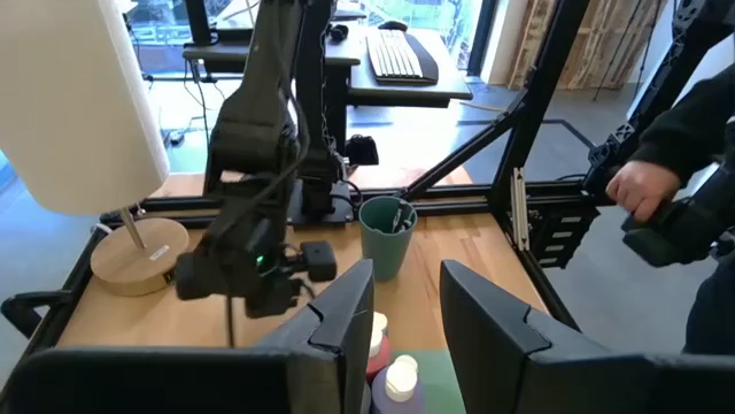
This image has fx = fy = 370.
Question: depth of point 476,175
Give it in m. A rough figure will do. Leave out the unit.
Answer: 0.84

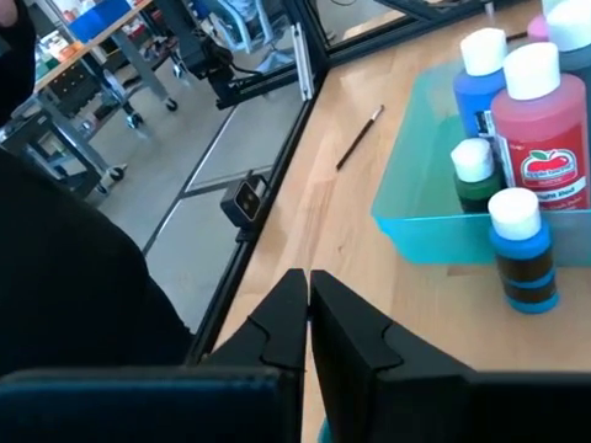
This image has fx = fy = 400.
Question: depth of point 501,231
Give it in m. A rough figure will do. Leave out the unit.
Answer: 0.26

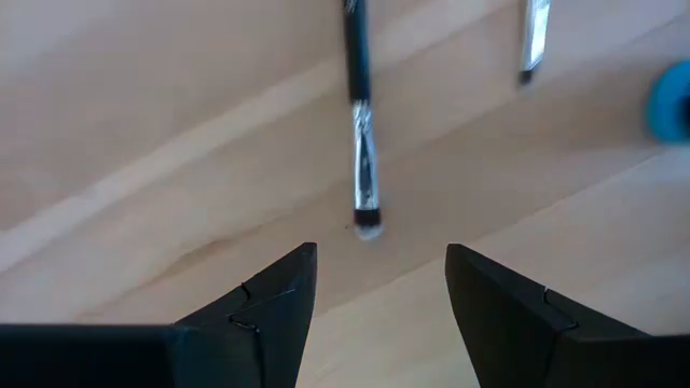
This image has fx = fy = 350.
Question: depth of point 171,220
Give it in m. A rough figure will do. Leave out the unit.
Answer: 0.14

